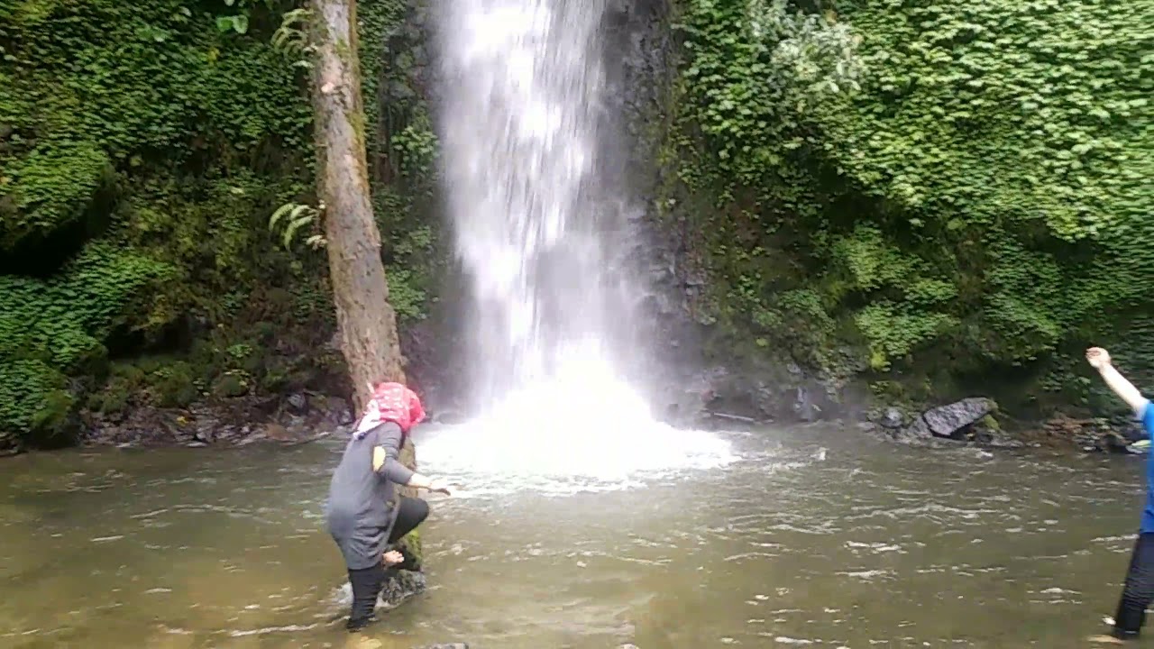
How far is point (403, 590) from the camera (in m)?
5.221
